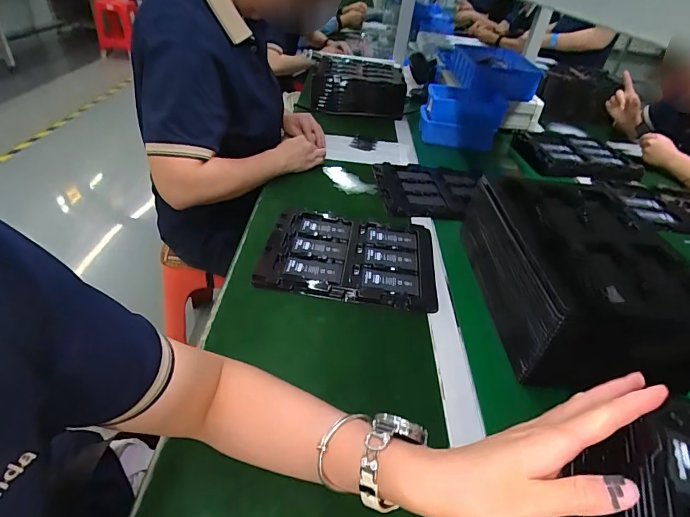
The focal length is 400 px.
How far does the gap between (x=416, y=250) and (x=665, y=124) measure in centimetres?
106.7

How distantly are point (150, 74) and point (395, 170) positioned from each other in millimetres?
536

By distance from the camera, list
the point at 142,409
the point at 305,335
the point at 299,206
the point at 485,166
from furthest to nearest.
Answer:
1. the point at 485,166
2. the point at 299,206
3. the point at 305,335
4. the point at 142,409

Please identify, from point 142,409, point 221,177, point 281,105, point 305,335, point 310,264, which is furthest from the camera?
point 281,105

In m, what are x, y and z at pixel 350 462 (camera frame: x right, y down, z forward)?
(0.004, 0.156, 0.309)

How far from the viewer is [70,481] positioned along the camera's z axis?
376 millimetres

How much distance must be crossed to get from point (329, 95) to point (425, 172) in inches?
21.59

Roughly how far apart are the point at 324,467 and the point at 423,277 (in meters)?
0.380

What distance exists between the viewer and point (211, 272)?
1040 mm

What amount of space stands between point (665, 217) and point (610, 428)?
2.824ft

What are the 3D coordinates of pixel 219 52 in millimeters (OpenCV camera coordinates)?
(-207, -342, 678)

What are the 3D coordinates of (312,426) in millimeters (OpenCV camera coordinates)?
(-26, 135, 325)

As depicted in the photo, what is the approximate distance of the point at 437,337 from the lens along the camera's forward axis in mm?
563

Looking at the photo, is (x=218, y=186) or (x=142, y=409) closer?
(x=142, y=409)

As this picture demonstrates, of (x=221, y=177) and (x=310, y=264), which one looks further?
(x=221, y=177)

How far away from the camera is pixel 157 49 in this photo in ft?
2.047

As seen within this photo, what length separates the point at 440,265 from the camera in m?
0.689

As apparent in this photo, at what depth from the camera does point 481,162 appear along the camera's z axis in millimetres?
1316

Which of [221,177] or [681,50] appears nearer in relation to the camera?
[221,177]

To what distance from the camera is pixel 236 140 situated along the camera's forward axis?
2.561 ft

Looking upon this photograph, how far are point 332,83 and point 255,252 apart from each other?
79.5 cm

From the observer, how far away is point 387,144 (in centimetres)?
109.6

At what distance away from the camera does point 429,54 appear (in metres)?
2.145
